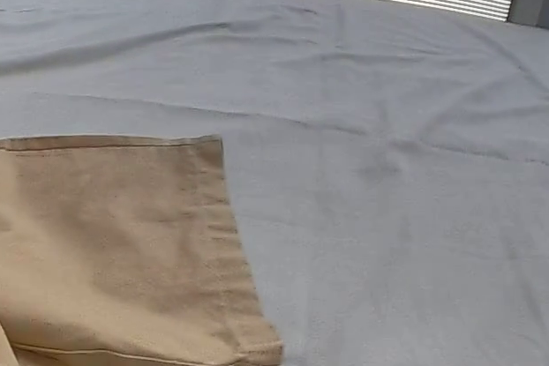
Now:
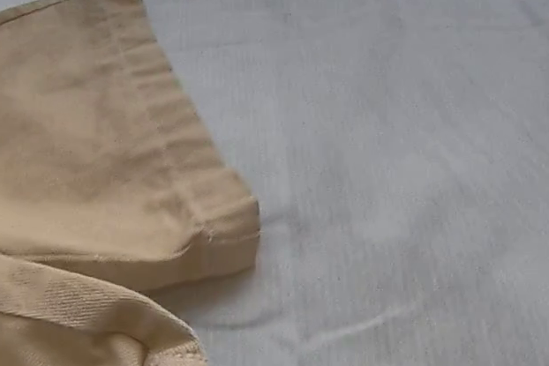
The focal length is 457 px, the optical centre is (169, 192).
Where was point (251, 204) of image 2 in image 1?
[279, 346]
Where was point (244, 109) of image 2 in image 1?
[283, 277]
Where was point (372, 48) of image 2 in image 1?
[382, 253]
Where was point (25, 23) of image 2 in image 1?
[129, 153]
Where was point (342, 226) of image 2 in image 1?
out of view
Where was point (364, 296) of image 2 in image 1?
out of view
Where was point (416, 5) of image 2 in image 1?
[423, 225]
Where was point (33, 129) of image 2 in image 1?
[129, 246]
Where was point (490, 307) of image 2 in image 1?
out of view
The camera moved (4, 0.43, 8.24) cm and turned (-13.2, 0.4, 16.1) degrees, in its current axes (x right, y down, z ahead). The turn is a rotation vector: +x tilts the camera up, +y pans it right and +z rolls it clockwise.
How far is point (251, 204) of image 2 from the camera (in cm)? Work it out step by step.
Same point in image 1: (279, 346)
Lens distortion: too large to triangulate
Estimated depth ≈ 15.5 cm
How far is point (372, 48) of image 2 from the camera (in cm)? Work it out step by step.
Same point in image 1: (382, 253)
Lens distortion: too large to triangulate
Estimated depth ≈ 21.4 cm
